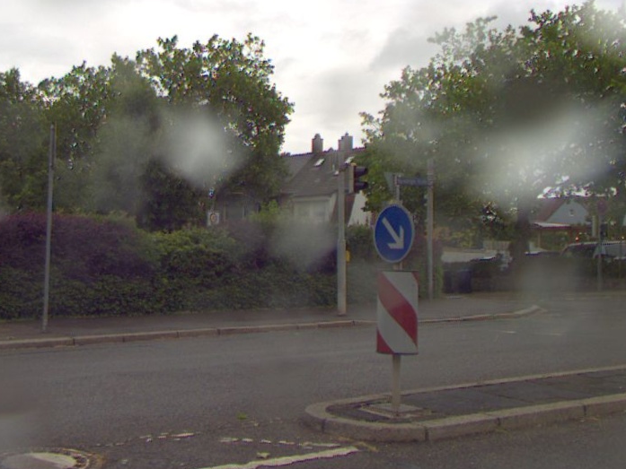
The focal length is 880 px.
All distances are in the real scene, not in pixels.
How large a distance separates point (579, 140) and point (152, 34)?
91.9 feet

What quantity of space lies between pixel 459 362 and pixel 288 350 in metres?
1.21

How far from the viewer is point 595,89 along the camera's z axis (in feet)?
130

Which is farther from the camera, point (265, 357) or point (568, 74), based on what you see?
point (568, 74)

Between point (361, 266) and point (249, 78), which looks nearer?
point (361, 266)

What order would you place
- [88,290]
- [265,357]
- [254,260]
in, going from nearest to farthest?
[265,357], [88,290], [254,260]

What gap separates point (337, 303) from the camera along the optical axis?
6.84 m

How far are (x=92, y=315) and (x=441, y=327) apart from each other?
1052 centimetres

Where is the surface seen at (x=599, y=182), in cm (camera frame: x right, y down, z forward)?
(1356, -249, 4675)

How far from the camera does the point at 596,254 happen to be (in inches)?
1620

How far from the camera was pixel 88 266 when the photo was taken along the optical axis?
1615cm

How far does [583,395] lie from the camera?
7643mm

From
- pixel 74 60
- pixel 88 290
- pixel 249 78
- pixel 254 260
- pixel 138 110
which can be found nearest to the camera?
pixel 88 290

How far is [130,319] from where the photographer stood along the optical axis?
45.5 feet

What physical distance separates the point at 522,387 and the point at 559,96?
32.6m

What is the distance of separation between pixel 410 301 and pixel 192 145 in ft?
99.2

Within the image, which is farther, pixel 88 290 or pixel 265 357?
pixel 88 290

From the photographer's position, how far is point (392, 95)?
42206 mm

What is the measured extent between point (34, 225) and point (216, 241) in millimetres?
4102

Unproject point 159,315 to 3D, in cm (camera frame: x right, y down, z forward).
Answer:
(-303, 154, 1717)

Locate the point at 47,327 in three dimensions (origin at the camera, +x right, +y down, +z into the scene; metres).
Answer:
(-3.93, 1.35, 12.67)

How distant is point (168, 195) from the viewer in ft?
117

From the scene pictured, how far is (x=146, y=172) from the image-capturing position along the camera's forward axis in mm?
35083
